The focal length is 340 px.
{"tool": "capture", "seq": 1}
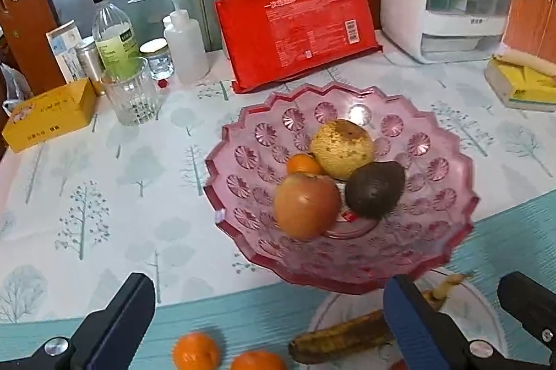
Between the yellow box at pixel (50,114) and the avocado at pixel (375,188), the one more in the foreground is the avocado.
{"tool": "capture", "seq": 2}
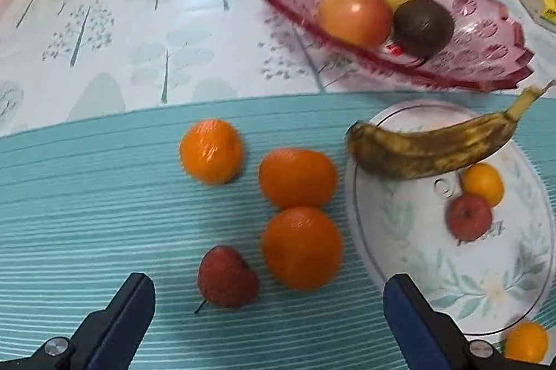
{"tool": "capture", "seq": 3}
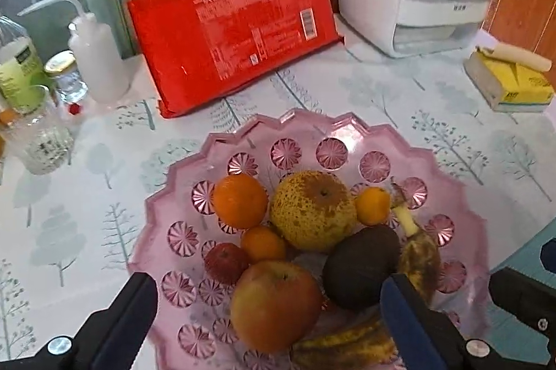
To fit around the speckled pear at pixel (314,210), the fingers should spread 6.6 cm.
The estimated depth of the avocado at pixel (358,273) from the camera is 23.9 cm.
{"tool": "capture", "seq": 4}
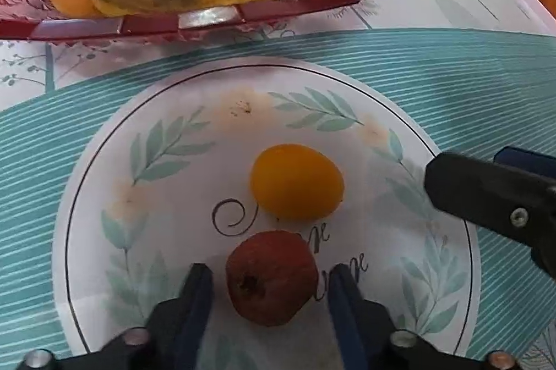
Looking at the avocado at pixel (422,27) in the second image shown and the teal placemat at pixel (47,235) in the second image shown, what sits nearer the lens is the teal placemat.
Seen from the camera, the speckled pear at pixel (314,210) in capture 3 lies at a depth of 25.7 cm.
